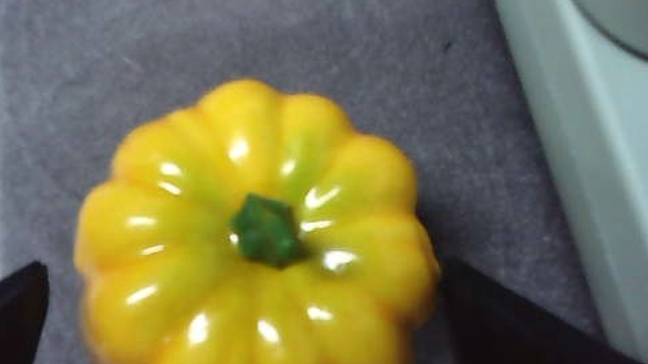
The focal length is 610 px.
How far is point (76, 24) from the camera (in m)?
0.197
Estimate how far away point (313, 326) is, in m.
0.112
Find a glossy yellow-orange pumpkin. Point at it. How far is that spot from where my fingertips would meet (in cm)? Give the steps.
Where the fingertips would meet: at (249, 280), depth ≈ 12.3 cm
Glossy yellow-orange pumpkin: at (255, 263), depth ≈ 11.8 cm
Ahead = object depth − fingertip depth = 11.8 − 12.3 = -0.5 cm
Right of the fingertips ≈ 0.1 cm
Down from the fingertips ≈ -0.4 cm
Straight-line distance = √(ahead² + right² + down²) = √((-0.5)² + 0.1² + (-0.4)²) = 0.6 cm
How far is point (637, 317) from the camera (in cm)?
12.0
